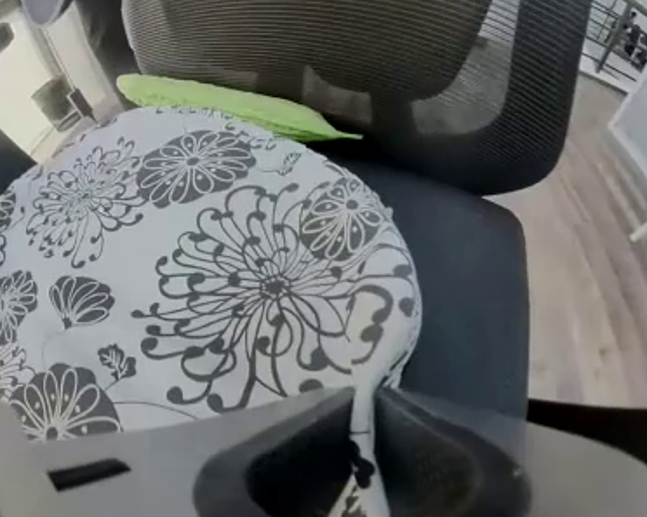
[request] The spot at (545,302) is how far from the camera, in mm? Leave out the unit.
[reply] 561
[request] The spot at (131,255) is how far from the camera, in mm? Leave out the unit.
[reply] 164
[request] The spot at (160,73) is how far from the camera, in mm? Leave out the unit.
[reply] 272
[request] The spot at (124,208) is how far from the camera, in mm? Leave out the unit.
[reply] 179
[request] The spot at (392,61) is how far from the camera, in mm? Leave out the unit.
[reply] 172
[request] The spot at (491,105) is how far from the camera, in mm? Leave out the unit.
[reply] 152
